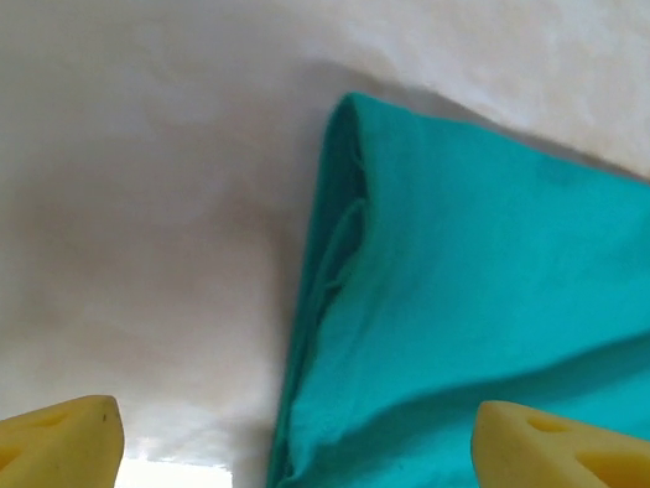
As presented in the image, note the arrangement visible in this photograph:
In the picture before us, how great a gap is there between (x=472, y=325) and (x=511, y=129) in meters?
0.066

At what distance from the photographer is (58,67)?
0.352 ft

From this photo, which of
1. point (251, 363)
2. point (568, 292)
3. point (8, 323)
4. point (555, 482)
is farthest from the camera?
point (568, 292)

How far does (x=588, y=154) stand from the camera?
0.597 ft

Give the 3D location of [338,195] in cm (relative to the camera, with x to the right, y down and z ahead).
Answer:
(0.4, -1.4, 13.8)

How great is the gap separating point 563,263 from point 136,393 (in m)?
0.144

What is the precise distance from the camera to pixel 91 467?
80mm

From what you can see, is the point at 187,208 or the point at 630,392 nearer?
the point at 187,208

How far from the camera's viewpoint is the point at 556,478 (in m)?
0.068

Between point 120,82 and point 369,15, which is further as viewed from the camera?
point 369,15

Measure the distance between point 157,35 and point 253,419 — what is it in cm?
10.3

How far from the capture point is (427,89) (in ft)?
0.493

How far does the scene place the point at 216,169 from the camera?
0.408 ft

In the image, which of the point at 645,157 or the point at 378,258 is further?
the point at 645,157

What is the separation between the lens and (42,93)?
106 mm

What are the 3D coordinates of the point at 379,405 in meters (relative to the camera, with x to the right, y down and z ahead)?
(0.016, 0.049, 0.149)

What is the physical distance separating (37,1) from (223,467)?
124mm

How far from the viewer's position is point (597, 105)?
0.597 ft

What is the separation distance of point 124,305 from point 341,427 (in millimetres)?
72

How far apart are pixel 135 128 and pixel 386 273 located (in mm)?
79

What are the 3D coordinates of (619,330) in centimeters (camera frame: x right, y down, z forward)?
(11.1, 3.3, 19.0)

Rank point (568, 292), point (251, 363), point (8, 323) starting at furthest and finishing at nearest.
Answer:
1. point (568, 292)
2. point (251, 363)
3. point (8, 323)

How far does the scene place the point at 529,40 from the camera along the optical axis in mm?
166
